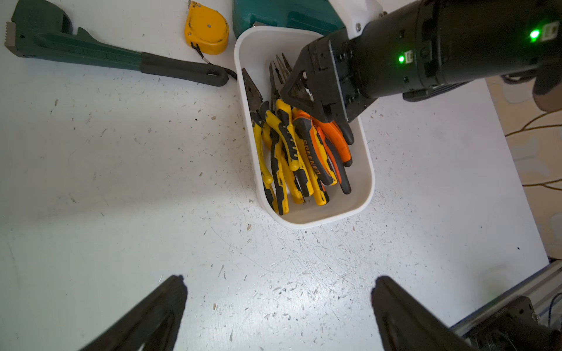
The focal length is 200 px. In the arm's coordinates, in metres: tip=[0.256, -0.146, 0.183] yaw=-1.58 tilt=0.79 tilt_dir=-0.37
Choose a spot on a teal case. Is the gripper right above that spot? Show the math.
Teal case: pixel (282, 13)
Spot straight below the gripper: (235, 250)
Error right in the picture: about 0.040 m
Error up in the picture: about 0.305 m
Picture right, in the arm's axes = (cos(yaw), sin(yaw)) = (cos(-1.58), sin(-1.58)) = (-0.009, -1.000)
Picture up, in the arm's axes = (-sin(yaw), cos(yaw)) = (1.000, -0.009)
Move = error right * picture right + error up * picture up = 0.040 * (-0.009, -1.000) + 0.305 * (1.000, -0.009) = (0.305, -0.043) m
Target = tip + move = (0.256, -0.146) + (0.305, -0.043) = (0.561, -0.189) m
Length of the move = sqrt(0.305^2 + (-0.043)^2) = 0.308 m
Lined up (within 0.02 m)? 0.308 >= 0.02, so no
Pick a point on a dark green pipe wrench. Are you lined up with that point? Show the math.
Dark green pipe wrench: pixel (91, 51)
Spot straight below the gripper: (235, 250)
Error right in the picture: about -0.181 m
Error up in the picture: about 0.212 m
Picture right, in the arm's axes = (cos(yaw), sin(yaw)) = (cos(-1.58), sin(-1.58)) = (-0.009, -1.000)
Picture up, in the arm's axes = (-sin(yaw), cos(yaw)) = (1.000, -0.009)
Move = error right * picture right + error up * picture up = -0.181 * (-0.009, -1.000) + 0.212 * (1.000, -0.009) = (0.214, 0.179) m
Target = tip + move = (0.256, -0.146) + (0.214, 0.179) = (0.470, 0.033) m
Length of the move = sqrt(0.214^2 + 0.179^2) = 0.279 m
Lined up (within 0.02 m)? 0.279 >= 0.02, so no
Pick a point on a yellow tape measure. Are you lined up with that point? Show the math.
Yellow tape measure: pixel (207, 29)
Spot straight below the gripper: (235, 250)
Error right in the picture: about -0.060 m
Error up in the picture: about 0.279 m
Picture right, in the arm's axes = (cos(yaw), sin(yaw)) = (cos(-1.58), sin(-1.58)) = (-0.009, -1.000)
Picture up, in the arm's axes = (-sin(yaw), cos(yaw)) = (1.000, -0.009)
Move = error right * picture right + error up * picture up = -0.060 * (-0.009, -1.000) + 0.279 * (1.000, -0.009) = (0.280, 0.057) m
Target = tip + move = (0.256, -0.146) + (0.280, 0.057) = (0.536, -0.089) m
Length of the move = sqrt(0.280^2 + 0.057^2) = 0.286 m
Lined up (within 0.02 m)? 0.286 >= 0.02, so no
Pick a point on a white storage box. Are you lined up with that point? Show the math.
White storage box: pixel (363, 170)
Spot straight below the gripper: (235, 250)
Error right in the picture: about 0.164 m
Error up in the picture: about 0.100 m
Picture right, in the arm's axes = (cos(yaw), sin(yaw)) = (cos(-1.58), sin(-1.58)) = (-0.009, -1.000)
Picture up, in the arm's axes = (-sin(yaw), cos(yaw)) = (1.000, -0.009)
Move = error right * picture right + error up * picture up = 0.164 * (-0.009, -1.000) + 0.100 * (1.000, -0.009) = (0.099, -0.165) m
Target = tip + move = (0.256, -0.146) + (0.099, -0.165) = (0.355, -0.311) m
Length of the move = sqrt(0.099^2 + (-0.165)^2) = 0.192 m
Lined up (within 0.02 m)? 0.192 >= 0.02, so no
